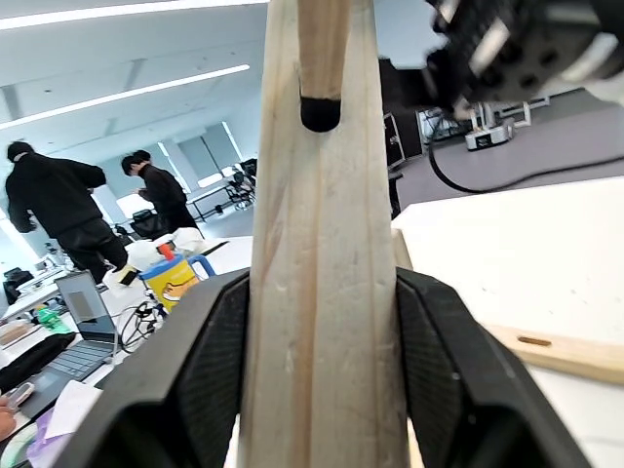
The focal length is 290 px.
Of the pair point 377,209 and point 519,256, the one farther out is point 519,256.
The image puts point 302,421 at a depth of 7 cm.
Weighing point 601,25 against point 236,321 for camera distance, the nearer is point 236,321.
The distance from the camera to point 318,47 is 8 cm.
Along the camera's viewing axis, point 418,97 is 19 cm out.
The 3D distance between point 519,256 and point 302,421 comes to 54 cm.
